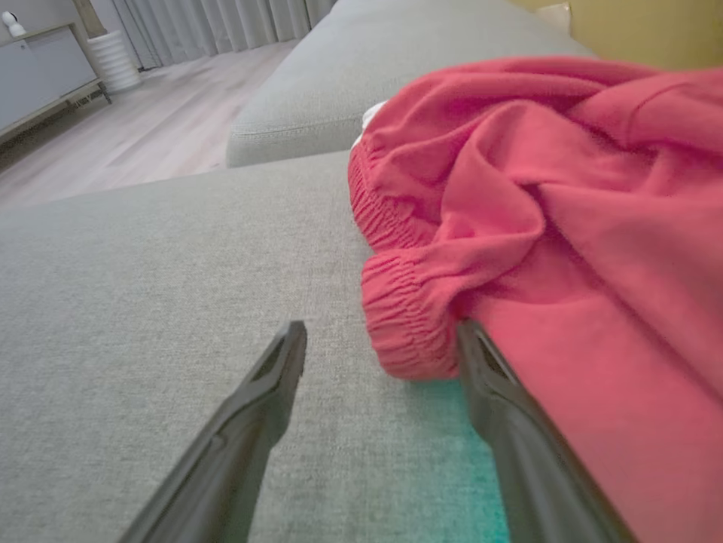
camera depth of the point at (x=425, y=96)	13.9 centimetres.
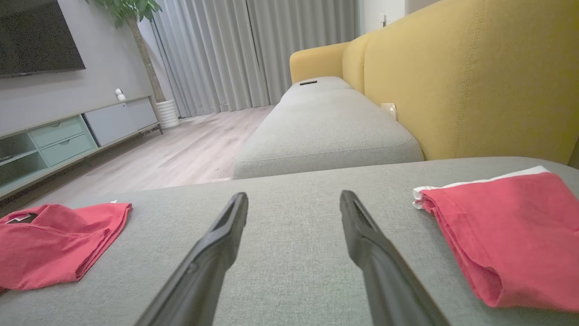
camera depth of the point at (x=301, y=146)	66.4 centimetres.
